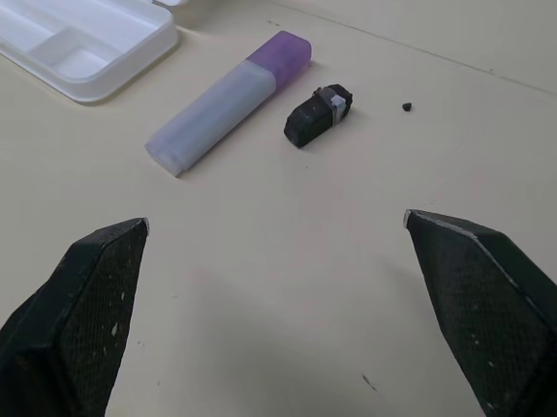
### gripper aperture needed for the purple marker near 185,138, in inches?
1.0in

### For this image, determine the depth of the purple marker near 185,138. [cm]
Maybe 19.5cm.

